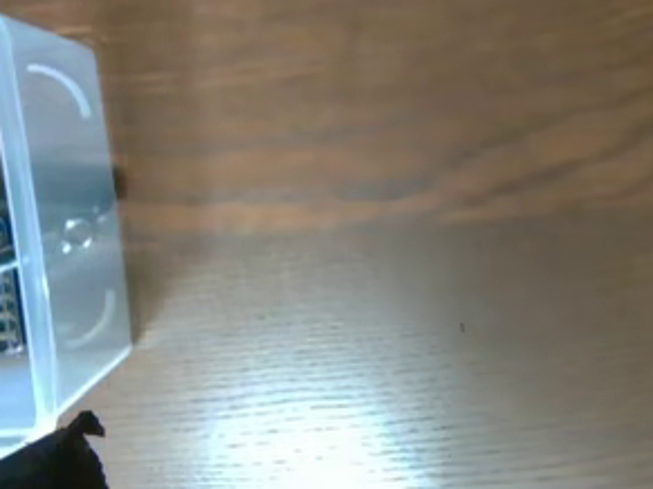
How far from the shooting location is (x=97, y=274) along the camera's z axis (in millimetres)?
369

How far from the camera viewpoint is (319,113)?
1.208 ft

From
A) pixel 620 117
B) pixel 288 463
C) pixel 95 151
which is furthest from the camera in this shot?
pixel 288 463

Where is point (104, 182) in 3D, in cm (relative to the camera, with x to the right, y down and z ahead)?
(-10.7, -3.1, 38.0)

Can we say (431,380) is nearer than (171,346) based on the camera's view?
Yes

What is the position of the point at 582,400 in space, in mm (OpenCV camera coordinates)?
(132, 81, 363)

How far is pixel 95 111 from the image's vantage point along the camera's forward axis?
14.92 inches

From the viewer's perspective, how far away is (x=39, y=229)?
303mm

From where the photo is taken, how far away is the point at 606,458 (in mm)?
365

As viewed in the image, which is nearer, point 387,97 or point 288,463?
point 387,97

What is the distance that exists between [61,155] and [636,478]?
319 millimetres

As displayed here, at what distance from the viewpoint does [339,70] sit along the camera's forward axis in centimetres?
36.3

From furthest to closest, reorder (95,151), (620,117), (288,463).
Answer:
(288,463) → (95,151) → (620,117)

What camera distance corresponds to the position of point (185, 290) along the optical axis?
39.6cm

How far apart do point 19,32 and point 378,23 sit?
6.13 inches

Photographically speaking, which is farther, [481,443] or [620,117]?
[481,443]

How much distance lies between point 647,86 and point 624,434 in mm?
178

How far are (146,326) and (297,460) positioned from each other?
0.106 metres

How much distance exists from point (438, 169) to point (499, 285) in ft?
0.219

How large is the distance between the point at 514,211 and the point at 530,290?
4.1cm

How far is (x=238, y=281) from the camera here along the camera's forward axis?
38.9 centimetres

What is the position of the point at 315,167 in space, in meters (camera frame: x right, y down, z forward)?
(-0.004, -0.039, 0.373)

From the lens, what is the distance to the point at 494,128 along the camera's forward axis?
0.352 meters
